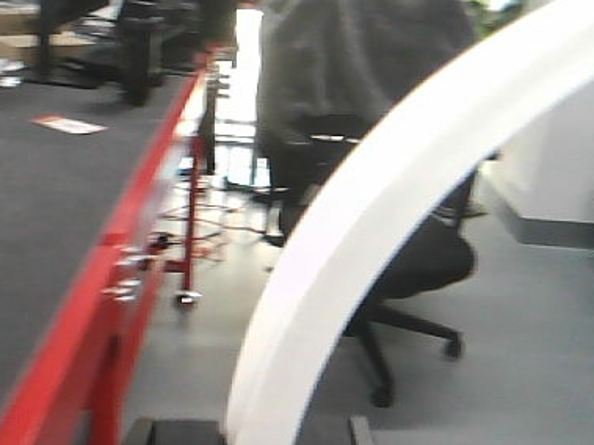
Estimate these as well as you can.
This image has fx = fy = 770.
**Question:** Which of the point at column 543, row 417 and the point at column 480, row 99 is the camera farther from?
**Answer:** Farther: the point at column 543, row 417

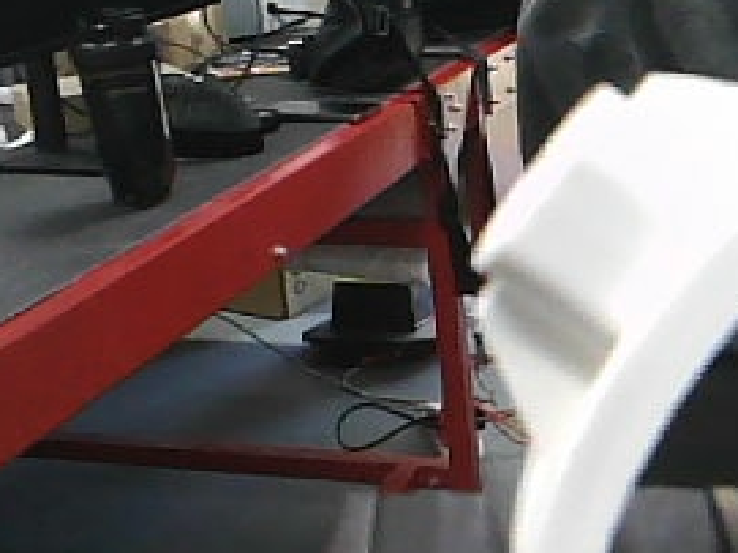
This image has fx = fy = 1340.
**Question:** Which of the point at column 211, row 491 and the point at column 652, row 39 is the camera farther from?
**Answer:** Farther: the point at column 211, row 491

